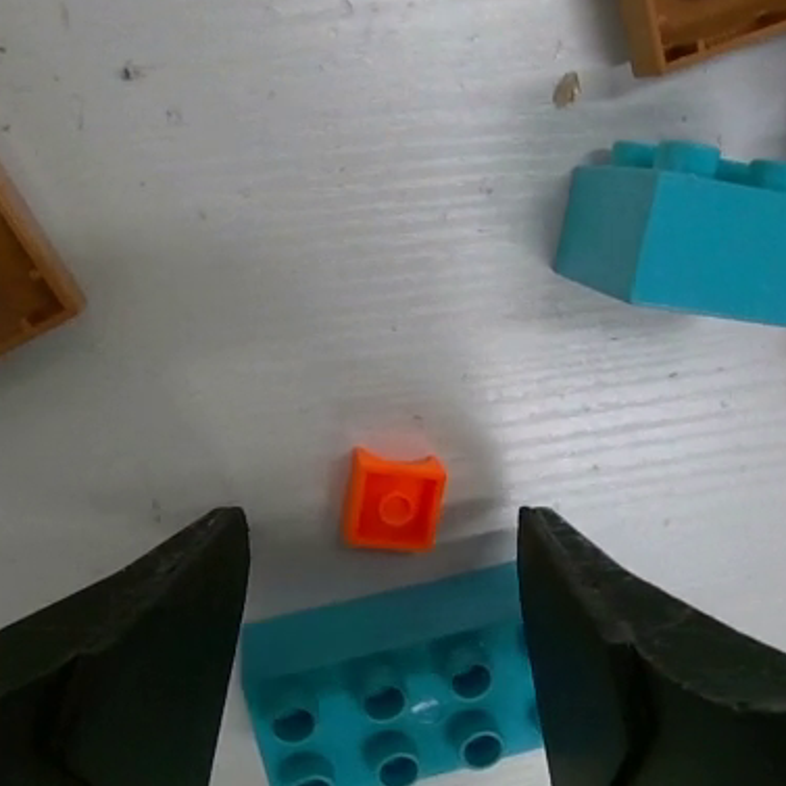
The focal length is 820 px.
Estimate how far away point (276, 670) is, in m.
0.143
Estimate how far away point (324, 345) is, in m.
0.143
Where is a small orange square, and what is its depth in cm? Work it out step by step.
Location: (395, 497)
Opposite edges: (346, 496), (441, 507)
Apparent size = √((441 − 346)² + (507 − 496)²) = 96 px
Real size ≈ 1.7 cm
Depth = focal length × real size / apparent size = 820 × 1.7 / 96 = 14.5 cm
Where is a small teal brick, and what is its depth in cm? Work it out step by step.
Location: (395, 689)
Opposite edges: (371, 597), (415, 780)
Apparent size = √((415 − 371)² + (780 − 597)²) = 188 px
Real size ≈ 3.4 cm
Depth = focal length × real size / apparent size = 820 × 3.4 / 188 = 14.8 cm
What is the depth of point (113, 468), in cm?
14.3
